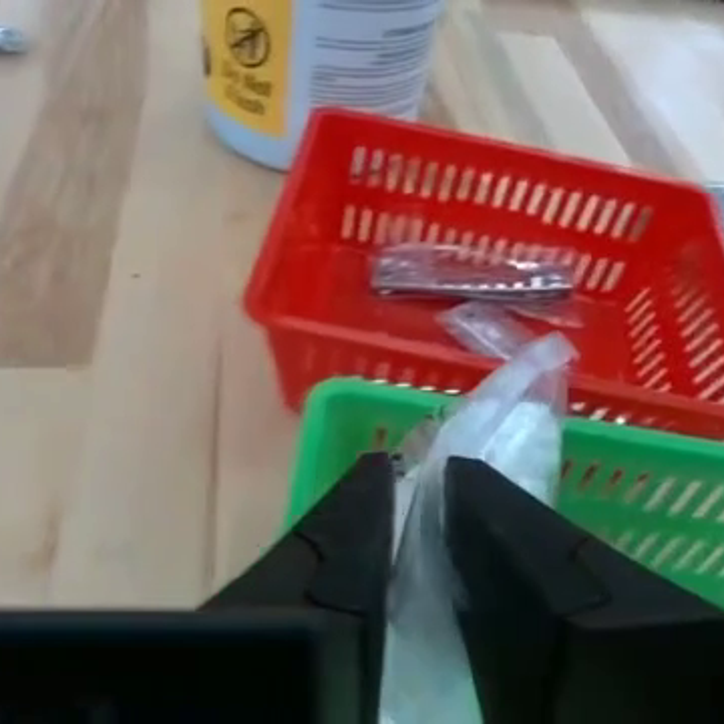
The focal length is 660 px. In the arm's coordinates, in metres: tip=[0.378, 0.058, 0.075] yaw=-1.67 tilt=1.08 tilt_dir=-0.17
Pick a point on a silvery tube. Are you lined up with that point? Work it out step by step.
Silvery tube: pixel (473, 276)
Where the gripper would land if lowered straight down: (351, 650)
Error right in the image ~ 0.046 m
Error up in the image ~ 0.142 m
Image right, in the arm's axes = (cos(yaw), sin(yaw)) = (cos(-1.67), sin(-1.67)) = (-0.099, -0.995)
Image up, in the arm's axes = (-sin(yaw), cos(yaw)) = (0.995, -0.099)
Move = error right * image right + error up * image up = 0.046 * (-0.099, -0.995) + 0.142 * (0.995, -0.099) = (0.137, -0.060) m
Target = tip + move = (0.378, 0.058) + (0.137, -0.060) = (0.515, -0.002) m
Distance to move = sqrt(0.137**2 + (-0.060)**2) = 0.150 m
Lined up (within 0.02 m)? 0.150 >= 0.02, so no
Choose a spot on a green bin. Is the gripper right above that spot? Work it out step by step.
Green bin: pixel (718, 527)
Where the gripper would land if lowered straight down: (351, 650)
Error right in the image ~ 0.099 m
Error up in the image ~ 0.028 m
Image right, in the arm's axes = (cos(yaw), sin(yaw)) = (cos(-1.67), sin(-1.67)) = (-0.099, -0.995)
Image up, in the arm's axes = (-sin(yaw), cos(yaw)) = (0.995, -0.099)
Move = error right * image right + error up * image up = 0.099 * (-0.099, -0.995) + 0.028 * (0.995, -0.099) = (0.018, -0.101) m
Target = tip + move = (0.378, 0.058) + (0.018, -0.101) = (0.396, -0.043) m
Distance to move = sqrt(0.018**2 + (-0.101)**2) = 0.103 m
Lined up (within 0.02 m)? 0.103 >= 0.02, so no
